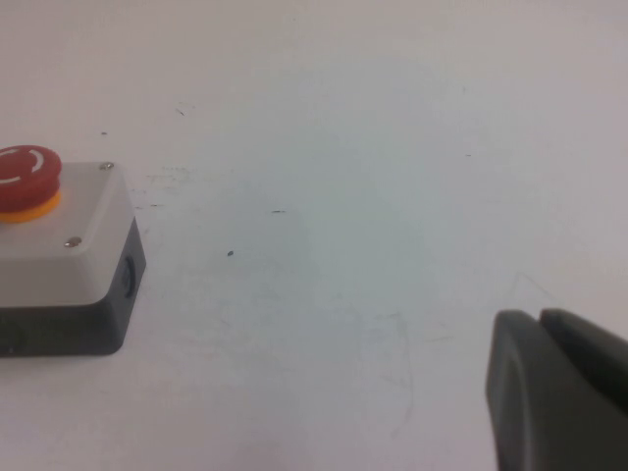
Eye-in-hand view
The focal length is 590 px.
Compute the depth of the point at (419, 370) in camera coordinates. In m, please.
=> 0.280 m from the camera.
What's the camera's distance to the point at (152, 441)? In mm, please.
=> That's 255 mm.
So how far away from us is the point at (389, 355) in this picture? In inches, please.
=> Estimated at 11.3 in.
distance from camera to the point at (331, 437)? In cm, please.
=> Roughly 25.4 cm.
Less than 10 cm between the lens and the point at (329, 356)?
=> no
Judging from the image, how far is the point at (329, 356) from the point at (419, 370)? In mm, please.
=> ~43 mm
